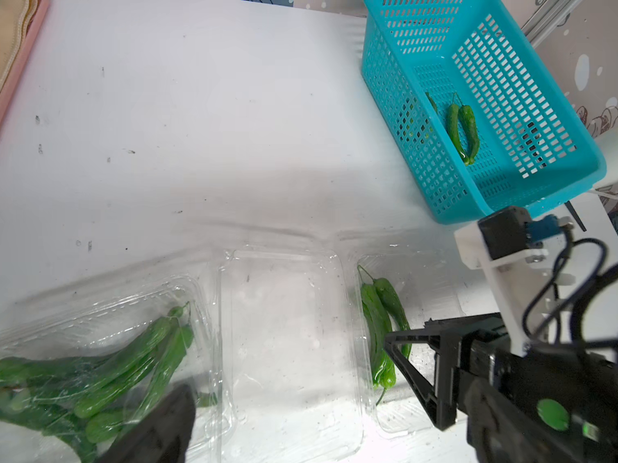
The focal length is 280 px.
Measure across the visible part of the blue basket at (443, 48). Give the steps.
True size: about 25.1 cm
Opposite edges: (394, 137), (541, 61)
Apparent size = sqrt((541 - 394)^2 + (137 - 61)^2) = 165 px
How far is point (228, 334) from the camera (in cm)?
28.8
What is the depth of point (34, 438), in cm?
22.6
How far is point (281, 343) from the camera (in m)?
0.30
